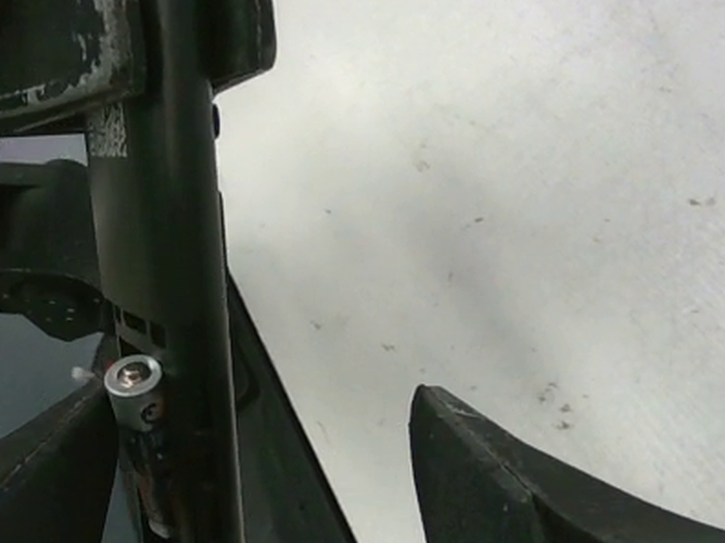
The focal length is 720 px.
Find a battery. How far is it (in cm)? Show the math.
Location: (136, 395)
Edge pixels: (133, 355), (133, 428)
Apparent span = 428 - 355 = 73 px
Actual span ~ 1.3 cm
Distance from the camera = focal length * actual span / apparent span = 720 * 1.3 / 73 = 12.8 cm
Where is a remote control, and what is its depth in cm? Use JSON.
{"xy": [162, 149], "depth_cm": 10.8}
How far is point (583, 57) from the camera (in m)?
0.355
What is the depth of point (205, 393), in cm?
11.9
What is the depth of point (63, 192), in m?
0.388
